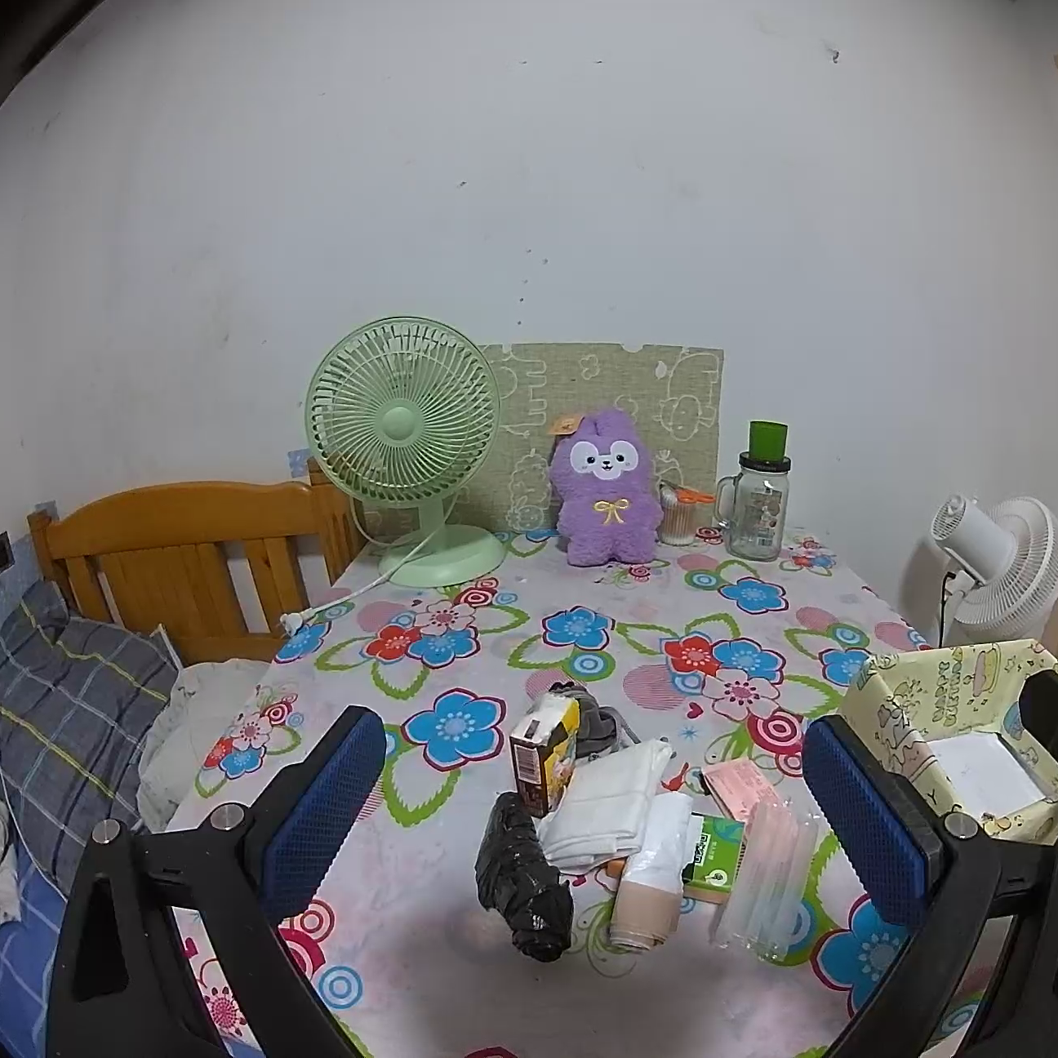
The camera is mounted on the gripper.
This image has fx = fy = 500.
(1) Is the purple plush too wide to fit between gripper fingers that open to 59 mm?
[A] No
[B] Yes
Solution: B
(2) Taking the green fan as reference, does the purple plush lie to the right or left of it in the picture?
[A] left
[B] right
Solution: B
